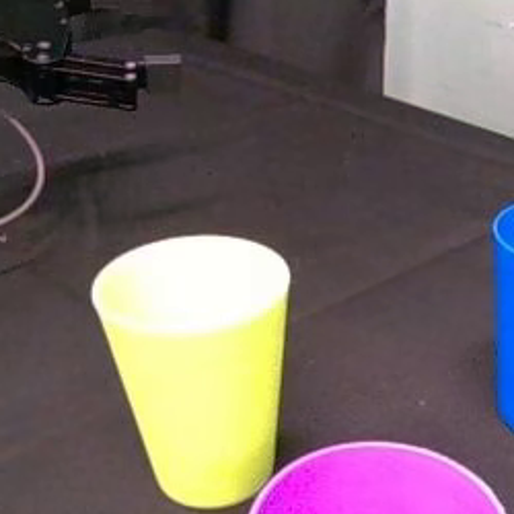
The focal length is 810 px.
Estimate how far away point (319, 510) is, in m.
0.18
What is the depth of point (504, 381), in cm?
31.7
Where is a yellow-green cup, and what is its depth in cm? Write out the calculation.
Location: (200, 438)
Opposite edges: (191, 237), (191, 504)
Span in pixels = 504 - 237 = 267 px
True span: about 9.5 cm
Depth = focal length * true span / span in pixels = 810 * 9.5 / 267 = 28.8 cm
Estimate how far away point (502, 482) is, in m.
0.30
